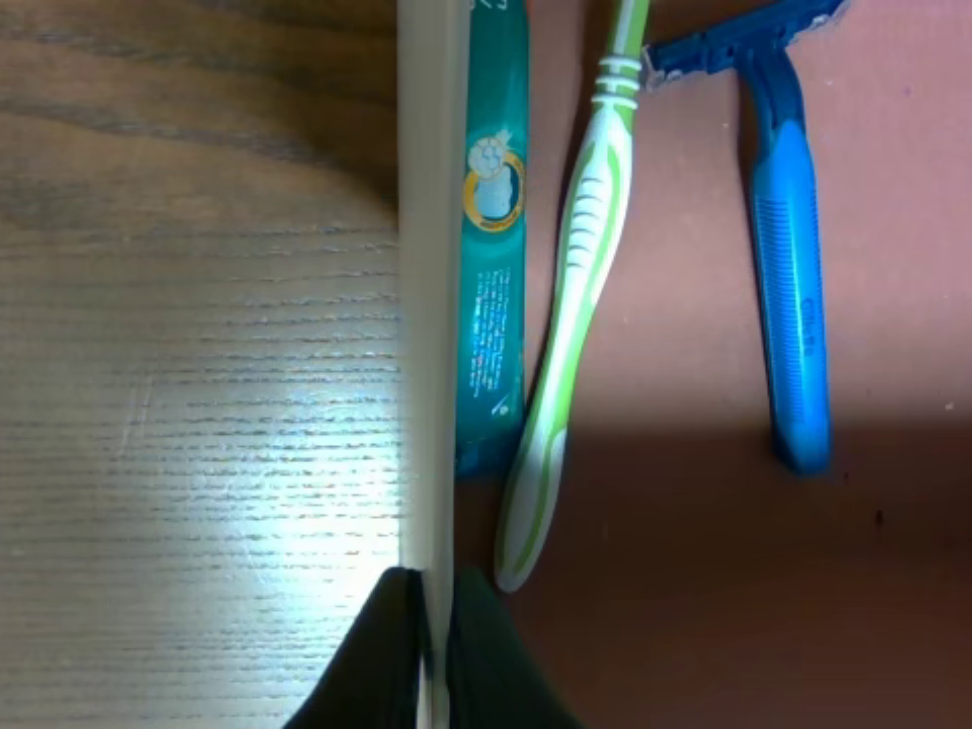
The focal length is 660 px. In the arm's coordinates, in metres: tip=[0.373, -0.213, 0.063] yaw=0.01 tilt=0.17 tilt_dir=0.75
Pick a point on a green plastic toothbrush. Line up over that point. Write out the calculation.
Green plastic toothbrush: at (604, 165)
Where the gripper would land: (378, 403)
Gap right in the picture ≈ 0.050 m
Gap up in the picture ≈ 0.058 m
Picture right, in the arm's axes = (cos(yaw), sin(yaw)) = (cos(0.01), sin(0.01)) = (1.000, 0.010)
Picture up, in the arm's axes = (-sin(yaw), cos(yaw)) = (-0.010, 1.000)
Move = gap right × picture right + gap up × picture up = 0.050 × (1.000, 0.010) + 0.058 × (-0.010, 1.000) = (0.049, 0.059) m
New position = tip + move = (0.373, -0.213) + (0.049, 0.059) = (0.422, -0.154) m
Distance to move = √(0.049² + 0.059²) = 0.077 m
Lined up to begin with (within 0.02 m)? 0.077 ≥ 0.02, so no
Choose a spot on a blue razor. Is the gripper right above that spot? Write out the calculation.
Blue razor: at (744, 43)
Where the gripper would land: (378, 403)
Gap right in the picture ≈ 0.077 m
Gap up in the picture ≈ 0.082 m
Picture right, in the arm's axes = (cos(yaw), sin(yaw)) = (cos(0.01), sin(0.01)) = (1.000, 0.010)
Picture up, in the arm's axes = (-sin(yaw), cos(yaw)) = (-0.010, 1.000)
Move = gap right × picture right + gap up × picture up = 0.077 × (1.000, 0.010) + 0.082 × (-0.010, 1.000) = (0.076, 0.083) m
New position = tip + move = (0.373, -0.213) + (0.076, 0.083) = (0.449, -0.130) m
Distance to move = √(0.076² + 0.083²) = 0.113 m
Lined up (within 0.02 m)? 0.113 ≥ 0.02, so no
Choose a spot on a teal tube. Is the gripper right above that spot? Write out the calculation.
Teal tube: at (491, 286)
Where the gripper would land: (378, 403)
Gap right in the picture ≈ 0.025 m
Gap up in the picture ≈ 0.032 m
Picture right, in the arm's axes = (cos(yaw), sin(yaw)) = (cos(0.01), sin(0.01)) = (1.000, 0.010)
Picture up, in the arm's axes = (-sin(yaw), cos(yaw)) = (-0.010, 1.000)
Move = gap right × picture right + gap up × picture up = 0.025 × (1.000, 0.010) + 0.032 × (-0.010, 1.000) = (0.025, 0.032) m
New position = tip + move = (0.373, -0.213) + (0.025, 0.032) = (0.398, -0.181) m
Distance to move = √(0.025² + 0.032²) = 0.041 m
Lined up (within 0.02 m)? 0.041 ≥ 0.02, so no
